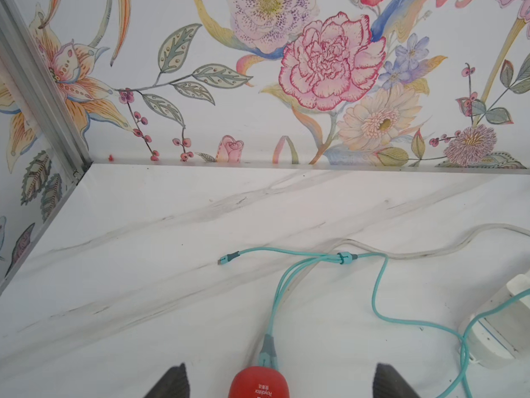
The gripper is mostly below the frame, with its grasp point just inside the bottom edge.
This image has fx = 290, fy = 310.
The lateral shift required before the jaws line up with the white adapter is 222 mm to the right.
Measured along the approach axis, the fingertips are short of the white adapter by 127 mm.
